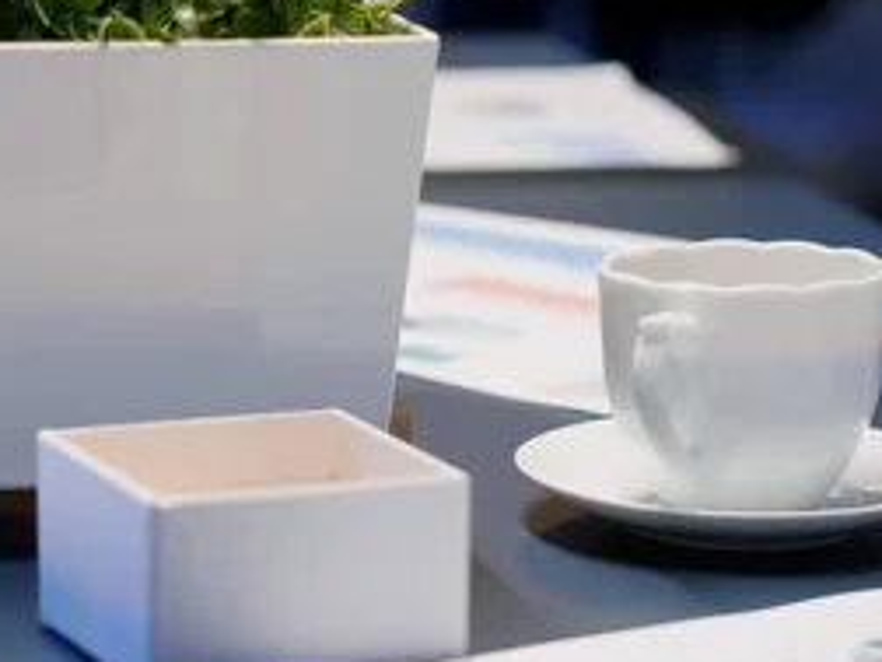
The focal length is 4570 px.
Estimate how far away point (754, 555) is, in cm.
142.6
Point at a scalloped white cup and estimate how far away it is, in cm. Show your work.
Position in the image: (747, 366)
Edges: (603, 348), (880, 383)
Size in the image = √((880 - 603)² + (383 - 348)²) = 279 px
Actual size ≈ 8.6 cm
Depth = focal length · actual size / size in the image = 4570 · 8.6 / 279 = 140.9 cm
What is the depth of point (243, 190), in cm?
145.7
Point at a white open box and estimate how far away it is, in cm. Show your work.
Position in the image: (250, 548)
Edges: (40, 544), (467, 555)
Size in the image = √((467 - 40)² + (555 - 544)²) = 427 px
Actual size ≈ 12.2 cm
Depth = focal length · actual size / size in the image = 4570 · 12.2 / 427 = 130.6 cm
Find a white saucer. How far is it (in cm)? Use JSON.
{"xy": [638, 509], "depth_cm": 141.6}
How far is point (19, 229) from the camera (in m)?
1.443
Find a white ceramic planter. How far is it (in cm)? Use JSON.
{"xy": [92, 225], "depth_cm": 145.0}
